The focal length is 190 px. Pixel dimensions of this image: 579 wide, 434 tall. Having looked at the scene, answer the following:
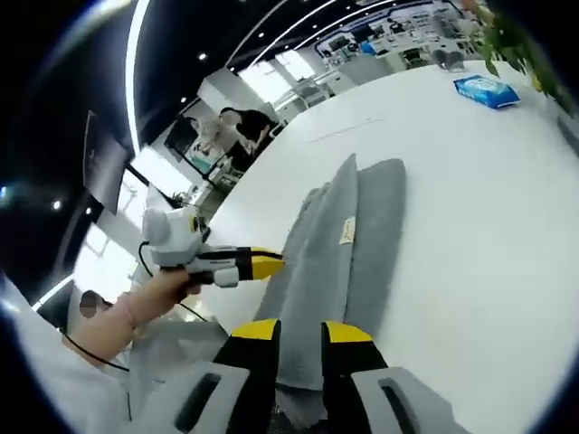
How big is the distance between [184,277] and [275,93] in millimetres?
5557

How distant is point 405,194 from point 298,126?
2.808 feet

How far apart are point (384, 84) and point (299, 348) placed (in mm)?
928

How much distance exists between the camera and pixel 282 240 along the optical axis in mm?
346

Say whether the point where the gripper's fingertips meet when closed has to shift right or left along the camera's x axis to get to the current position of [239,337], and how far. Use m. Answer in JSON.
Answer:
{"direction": "left", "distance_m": 0.040}

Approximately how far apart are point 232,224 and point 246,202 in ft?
0.309

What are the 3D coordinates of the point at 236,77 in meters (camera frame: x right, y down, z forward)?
(-1.382, -3.522, 3.118)

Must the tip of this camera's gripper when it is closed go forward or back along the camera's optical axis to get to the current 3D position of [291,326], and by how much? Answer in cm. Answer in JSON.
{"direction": "forward", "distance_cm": 5.3}

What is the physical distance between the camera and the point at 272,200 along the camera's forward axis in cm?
48.7

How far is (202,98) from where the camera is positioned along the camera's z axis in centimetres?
317.6

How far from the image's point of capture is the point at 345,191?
0.257 m

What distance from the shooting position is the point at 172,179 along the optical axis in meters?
3.350

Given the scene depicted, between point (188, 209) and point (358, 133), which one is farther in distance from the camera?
point (358, 133)

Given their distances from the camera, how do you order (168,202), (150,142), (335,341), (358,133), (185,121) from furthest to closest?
(150,142)
(185,121)
(168,202)
(358,133)
(335,341)

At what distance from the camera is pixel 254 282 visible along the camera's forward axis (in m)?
0.325

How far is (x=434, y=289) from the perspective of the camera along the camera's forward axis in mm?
138

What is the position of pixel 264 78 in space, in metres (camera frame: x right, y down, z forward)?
(-0.915, -4.302, 4.002)

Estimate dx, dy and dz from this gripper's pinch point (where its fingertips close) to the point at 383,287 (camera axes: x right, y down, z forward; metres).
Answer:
(0.075, 0.001, 0.046)

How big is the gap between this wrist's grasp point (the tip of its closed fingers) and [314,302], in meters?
0.063

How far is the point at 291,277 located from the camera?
0.799 feet

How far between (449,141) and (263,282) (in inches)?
15.65

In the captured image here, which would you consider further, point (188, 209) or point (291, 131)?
point (291, 131)

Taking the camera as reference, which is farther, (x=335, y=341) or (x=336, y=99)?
(x=336, y=99)

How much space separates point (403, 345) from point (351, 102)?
833 mm

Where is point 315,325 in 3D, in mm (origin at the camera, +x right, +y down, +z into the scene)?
(18, 92, 171)

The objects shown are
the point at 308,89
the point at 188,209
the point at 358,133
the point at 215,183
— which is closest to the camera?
the point at 188,209

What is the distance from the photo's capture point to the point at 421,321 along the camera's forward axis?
0.130 meters
